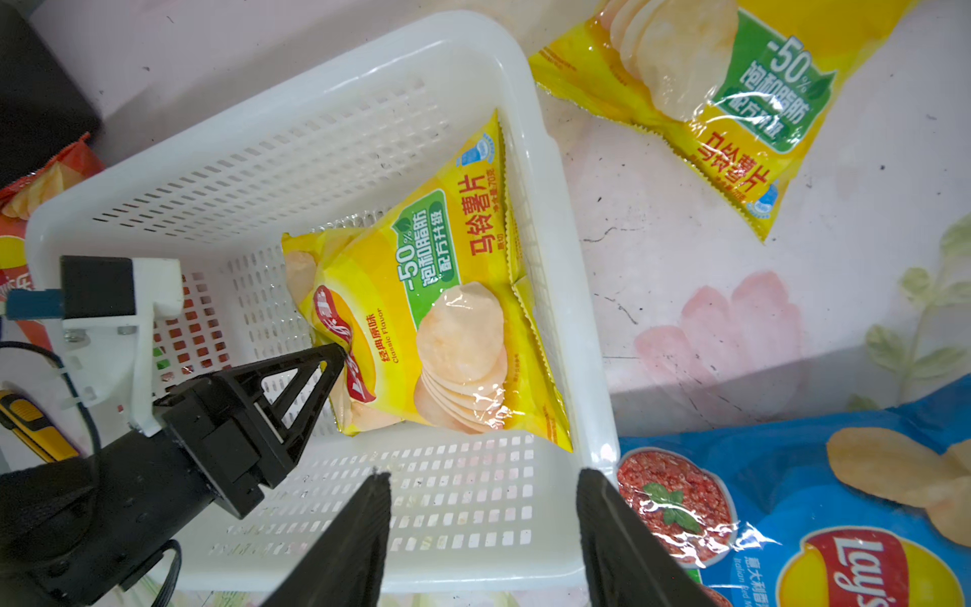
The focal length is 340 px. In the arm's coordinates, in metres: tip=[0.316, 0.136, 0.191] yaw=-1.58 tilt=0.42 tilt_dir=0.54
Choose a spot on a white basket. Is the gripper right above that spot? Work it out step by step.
White basket: pixel (314, 130)
Going straight down, the gripper lands at: (519, 387)
Gap right in the image ≈ -0.120 m
Gap up in the image ≈ 0.127 m
Image right, in the arm's axes = (cos(yaw), sin(yaw)) = (cos(-1.58), sin(-1.58)) = (-0.009, -1.000)
Image up, in the arm's axes = (-sin(yaw), cos(yaw)) = (1.000, -0.009)
Move = gap right × image right + gap up × image up = -0.120 × (-0.009, -1.000) + 0.127 × (1.000, -0.009) = (0.128, 0.119) m
Target = tip + move = (0.316, 0.136) + (0.128, 0.119) = (0.444, 0.255) m
Distance to move = √(0.128² + 0.119²) = 0.175 m
Lined up (within 0.02 m)? 0.175 ≥ 0.02, so no
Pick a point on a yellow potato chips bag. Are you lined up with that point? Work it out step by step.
Yellow potato chips bag: pixel (436, 315)
Going straight down, the gripper lands at: (519, 387)
Gap right in the image ≈ -0.045 m
Gap up in the image ≈ 0.033 m
Image right, in the arm's axes = (cos(yaw), sin(yaw)) = (cos(-1.58), sin(-1.58)) = (-0.009, -1.000)
Image up, in the arm's axes = (-sin(yaw), cos(yaw)) = (1.000, -0.009)
Move = gap right × image right + gap up × image up = -0.045 × (-0.009, -1.000) + 0.033 × (1.000, -0.009) = (0.033, 0.045) m
Target = tip + move = (0.316, 0.136) + (0.033, 0.045) = (0.349, 0.181) m
Distance to move = √(0.033² + 0.045²) = 0.056 m
Lined up (within 0.02 m)? 0.056 ≥ 0.02, so no
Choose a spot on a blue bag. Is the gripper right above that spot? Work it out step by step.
Blue bag: pixel (840, 525)
Going straight down, the gripper lands at: (519, 387)
Gap right in the image ≈ 0.162 m
Gap up in the image ≈ -0.065 m
Image right, in the arm's axes = (cos(yaw), sin(yaw)) = (cos(-1.58), sin(-1.58)) = (-0.009, -1.000)
Image up, in the arm's axes = (-sin(yaw), cos(yaw)) = (1.000, -0.009)
Move = gap right × image right + gap up × image up = 0.162 × (-0.009, -1.000) + (-0.065) × (1.000, -0.009) = (-0.066, -0.161) m
Target = tip + move = (0.316, 0.136) + (-0.066, -0.161) = (0.250, -0.025) m
Distance to move = √((-0.066)² + (-0.161)²) = 0.174 m
Lined up (within 0.02 m)? 0.174 ≥ 0.02, so no
